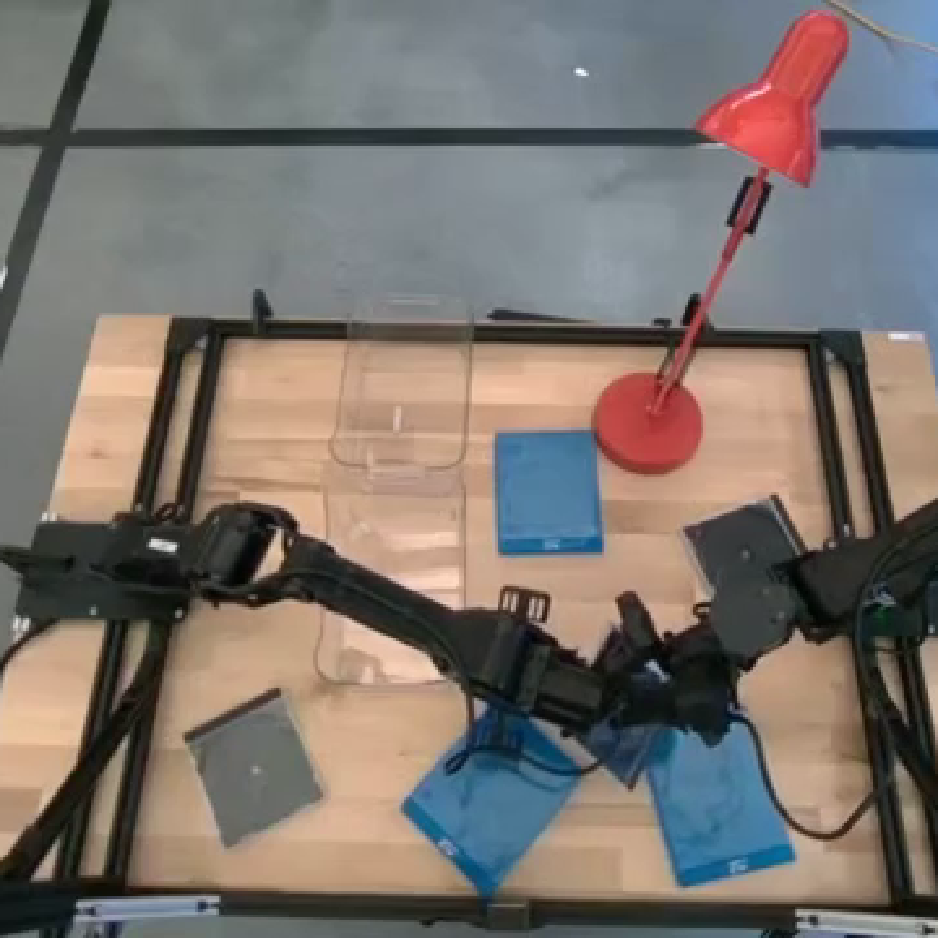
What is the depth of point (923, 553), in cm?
72.8
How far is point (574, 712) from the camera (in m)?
0.769
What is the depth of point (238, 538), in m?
0.728
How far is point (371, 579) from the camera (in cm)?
71.2
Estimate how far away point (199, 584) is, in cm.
72.1
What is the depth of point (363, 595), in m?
0.706
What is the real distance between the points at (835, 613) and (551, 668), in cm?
27.0
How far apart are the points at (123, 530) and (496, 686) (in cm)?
47.0
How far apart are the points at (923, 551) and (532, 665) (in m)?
0.361
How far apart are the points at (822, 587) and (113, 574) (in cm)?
73.3
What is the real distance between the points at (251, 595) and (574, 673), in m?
0.307
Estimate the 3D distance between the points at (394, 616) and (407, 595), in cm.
2.1
